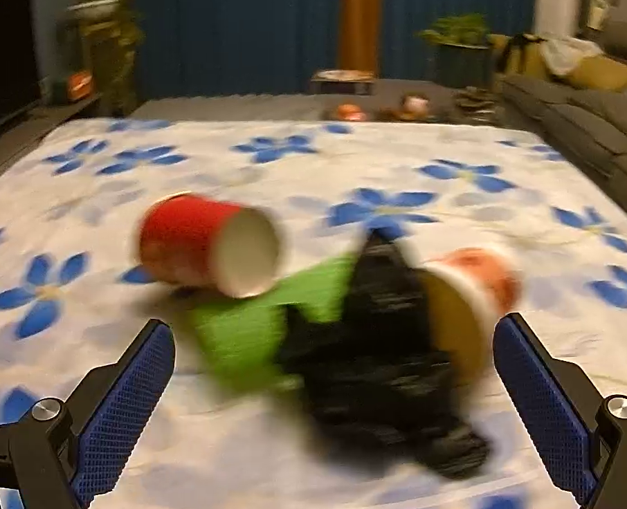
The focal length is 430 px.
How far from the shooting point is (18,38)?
137.5cm

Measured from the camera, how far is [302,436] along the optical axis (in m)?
0.199

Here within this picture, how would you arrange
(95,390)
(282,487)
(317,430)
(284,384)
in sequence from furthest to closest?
(284,384), (317,430), (282,487), (95,390)

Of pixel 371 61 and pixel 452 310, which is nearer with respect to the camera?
pixel 452 310

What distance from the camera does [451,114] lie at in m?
0.968

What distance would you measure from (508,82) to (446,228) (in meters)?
2.361

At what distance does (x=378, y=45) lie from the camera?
9.752 ft

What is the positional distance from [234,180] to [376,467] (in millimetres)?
332

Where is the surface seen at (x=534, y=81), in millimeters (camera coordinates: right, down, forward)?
(1315, -1008, 2108)

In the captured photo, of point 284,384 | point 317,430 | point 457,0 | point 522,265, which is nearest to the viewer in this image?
point 317,430

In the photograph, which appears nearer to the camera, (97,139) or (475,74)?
(97,139)

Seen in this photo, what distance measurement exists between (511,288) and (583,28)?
3552 millimetres

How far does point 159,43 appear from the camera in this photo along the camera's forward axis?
296.4 centimetres

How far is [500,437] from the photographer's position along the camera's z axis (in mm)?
190

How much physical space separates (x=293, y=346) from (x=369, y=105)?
1.388 meters

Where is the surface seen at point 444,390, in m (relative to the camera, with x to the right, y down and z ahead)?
(0.058, 0.063, 0.178)

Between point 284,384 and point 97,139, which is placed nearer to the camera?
point 284,384

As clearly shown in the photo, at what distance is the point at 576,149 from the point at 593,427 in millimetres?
1912

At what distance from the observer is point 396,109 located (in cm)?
135.9

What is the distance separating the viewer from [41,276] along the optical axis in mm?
296

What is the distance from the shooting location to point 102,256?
1.059ft

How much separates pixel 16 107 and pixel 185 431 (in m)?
1.975

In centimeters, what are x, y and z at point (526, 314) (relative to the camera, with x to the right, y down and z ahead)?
(14.7, 4.5, 26.6)
